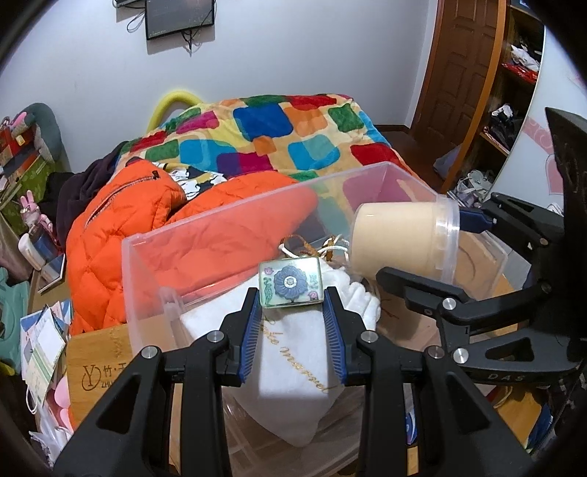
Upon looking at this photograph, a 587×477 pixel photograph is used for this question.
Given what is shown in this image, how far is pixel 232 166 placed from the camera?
55.0 cm

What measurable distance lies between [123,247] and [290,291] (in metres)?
0.108

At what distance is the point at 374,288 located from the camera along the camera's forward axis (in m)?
0.144

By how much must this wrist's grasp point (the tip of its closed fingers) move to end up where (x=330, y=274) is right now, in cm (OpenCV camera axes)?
(2.4, -1.1, 1.0)

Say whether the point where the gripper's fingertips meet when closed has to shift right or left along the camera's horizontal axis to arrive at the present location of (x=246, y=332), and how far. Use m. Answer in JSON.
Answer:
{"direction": "left", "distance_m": 0.019}

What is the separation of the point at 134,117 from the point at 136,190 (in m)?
1.340

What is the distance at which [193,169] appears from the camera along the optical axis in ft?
1.409

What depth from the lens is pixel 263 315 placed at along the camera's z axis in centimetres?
12.4

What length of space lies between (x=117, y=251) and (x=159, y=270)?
117 mm

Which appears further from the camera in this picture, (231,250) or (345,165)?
(345,165)

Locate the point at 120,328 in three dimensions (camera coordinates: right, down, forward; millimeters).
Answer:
(-156, 82, 146)

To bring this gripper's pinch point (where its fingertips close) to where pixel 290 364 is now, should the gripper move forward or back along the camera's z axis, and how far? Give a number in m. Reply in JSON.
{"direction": "back", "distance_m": 0.027}

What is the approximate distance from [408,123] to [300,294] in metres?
2.567

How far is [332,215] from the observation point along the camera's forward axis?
0.213m

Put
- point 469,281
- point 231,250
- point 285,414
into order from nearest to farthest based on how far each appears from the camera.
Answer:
1. point 285,414
2. point 231,250
3. point 469,281

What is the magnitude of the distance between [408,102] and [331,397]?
8.462 ft

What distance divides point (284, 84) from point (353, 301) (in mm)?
1648

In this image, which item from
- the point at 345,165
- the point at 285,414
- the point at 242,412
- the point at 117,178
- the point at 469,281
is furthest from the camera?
the point at 345,165

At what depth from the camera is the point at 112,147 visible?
1071 mm

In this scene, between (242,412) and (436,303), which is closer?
(436,303)

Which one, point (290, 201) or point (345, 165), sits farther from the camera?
point (345, 165)

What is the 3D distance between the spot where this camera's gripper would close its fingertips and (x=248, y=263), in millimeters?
74

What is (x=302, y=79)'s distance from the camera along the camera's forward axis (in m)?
1.348

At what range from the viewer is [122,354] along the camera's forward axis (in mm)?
130

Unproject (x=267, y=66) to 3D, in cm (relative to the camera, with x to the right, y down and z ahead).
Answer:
(-17.5, -113.8, 118.4)

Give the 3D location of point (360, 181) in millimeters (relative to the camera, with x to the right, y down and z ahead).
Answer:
(64, -54, 208)

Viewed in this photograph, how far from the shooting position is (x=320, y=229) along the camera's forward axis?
215mm
